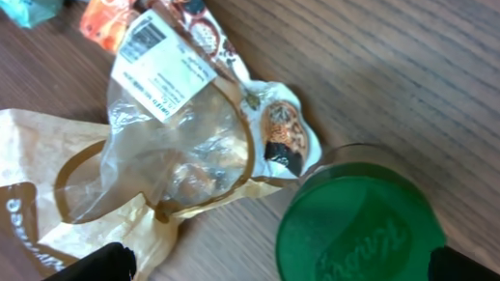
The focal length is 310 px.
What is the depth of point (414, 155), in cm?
18.8
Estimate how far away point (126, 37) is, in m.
0.159
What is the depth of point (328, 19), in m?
0.188
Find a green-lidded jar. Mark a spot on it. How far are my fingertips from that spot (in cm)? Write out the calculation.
Where the fingertips would meet: pixel (286, 261), depth ≈ 9.5 cm
Green-lidded jar: pixel (359, 239), depth ≈ 11.7 cm
Ahead = object depth − fingertip depth = 11.7 − 9.5 = 2.2 cm
Right of the fingertips ≈ 2.7 cm
Down from the fingertips ≈ 0.0 cm
Straight-line distance = √(ahead² + right² + down²) = √(2.2² + 2.7² + 0.0²) = 3.5 cm
